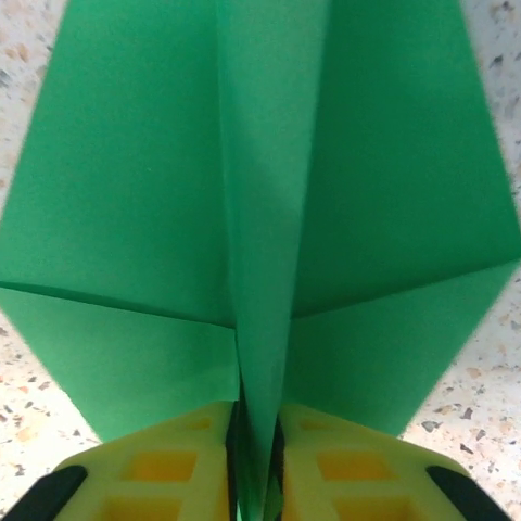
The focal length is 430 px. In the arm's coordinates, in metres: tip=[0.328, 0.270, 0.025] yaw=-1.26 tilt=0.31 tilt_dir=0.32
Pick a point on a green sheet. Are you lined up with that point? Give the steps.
Green sheet: at (240, 167)
Where the gripper would land: (254, 422)
Gap right in the image: about -0.002 m
Gap up in the image: about 0.055 m
Image right, in the arm's axes = (cos(yaw), sin(yaw)) = (cos(-1.26), sin(-1.26)) = (0.306, -0.952)
Image up, in the arm's axes = (-sin(yaw), cos(yaw)) = (0.952, 0.306)
Move = gap right * image right + gap up * image up = -0.002 * (0.306, -0.952) + 0.055 * (0.952, 0.306) = (0.052, 0.019) m
Goal = tip + move = (0.328, 0.270) + (0.052, 0.019) = (0.380, 0.289) m
Distance to move = sqrt(0.052^2 + 0.019^2) = 0.055 m
Lined up (within 0.02 m)? 0.055 >= 0.02, so no
